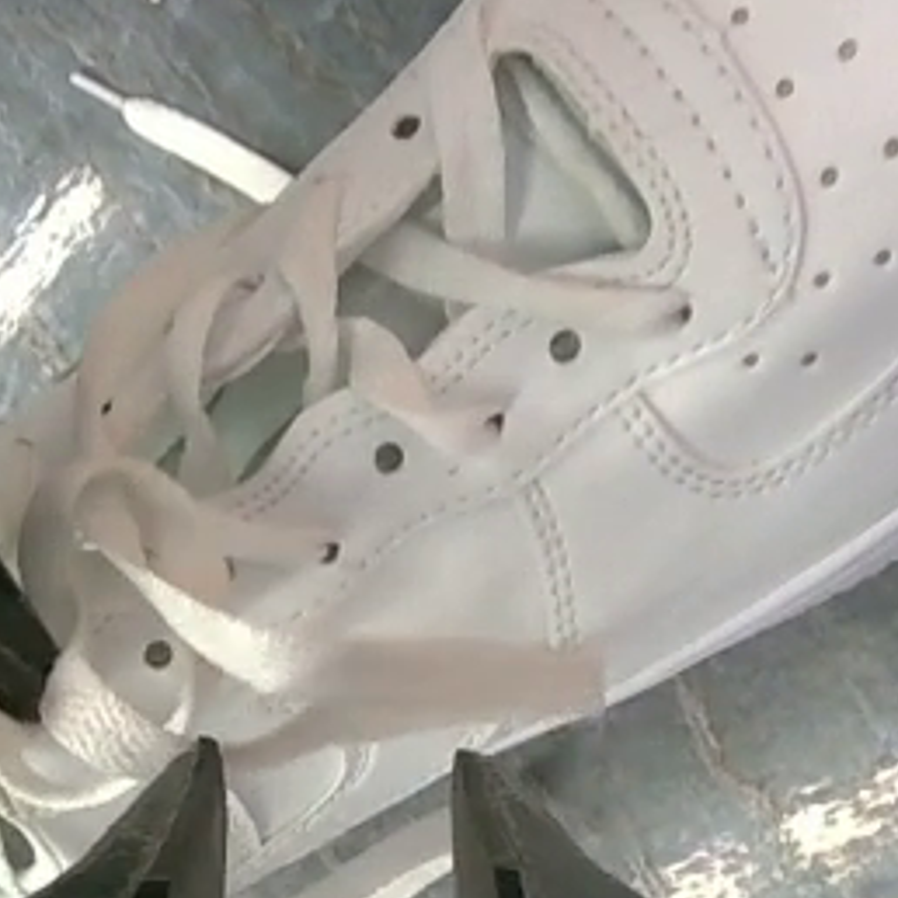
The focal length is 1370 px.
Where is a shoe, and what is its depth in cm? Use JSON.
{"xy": [854, 127], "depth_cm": 14.9}
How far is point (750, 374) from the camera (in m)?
0.16
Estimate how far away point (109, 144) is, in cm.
29.6
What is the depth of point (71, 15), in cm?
29.6
